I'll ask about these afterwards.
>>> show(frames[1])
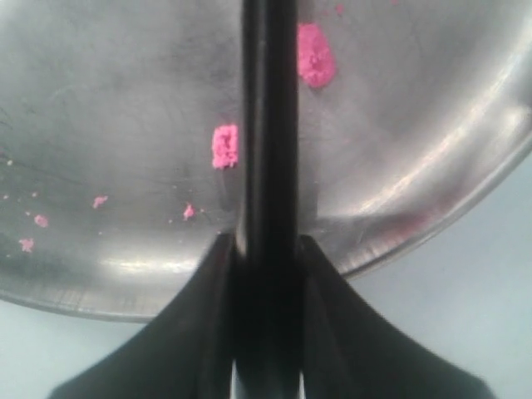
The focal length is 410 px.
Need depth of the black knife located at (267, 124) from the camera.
10.9 cm

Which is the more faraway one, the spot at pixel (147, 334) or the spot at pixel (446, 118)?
the spot at pixel (446, 118)

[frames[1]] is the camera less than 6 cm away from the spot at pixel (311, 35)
no

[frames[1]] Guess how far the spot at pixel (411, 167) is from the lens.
13.6 cm

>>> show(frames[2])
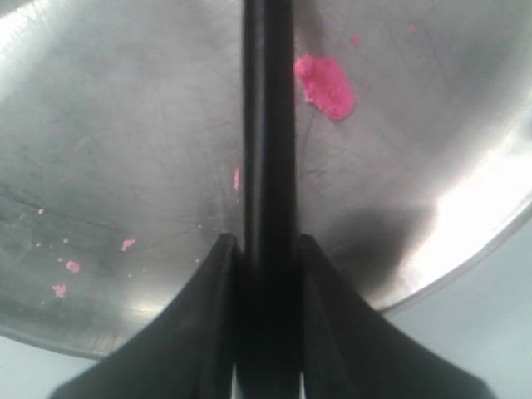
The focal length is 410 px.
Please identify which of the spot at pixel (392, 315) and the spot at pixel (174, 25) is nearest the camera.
the spot at pixel (174, 25)

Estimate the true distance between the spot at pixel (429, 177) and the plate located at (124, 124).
9.6 cm

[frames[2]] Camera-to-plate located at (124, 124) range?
12.8 cm

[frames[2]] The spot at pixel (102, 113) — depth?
12.8 cm

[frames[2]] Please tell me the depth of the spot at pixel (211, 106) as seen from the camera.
12.6 cm

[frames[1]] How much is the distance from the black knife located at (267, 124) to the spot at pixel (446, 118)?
6.2 cm

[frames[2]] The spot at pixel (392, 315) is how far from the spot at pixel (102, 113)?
11.7 cm

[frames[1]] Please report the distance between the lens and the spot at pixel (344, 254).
14.1 cm

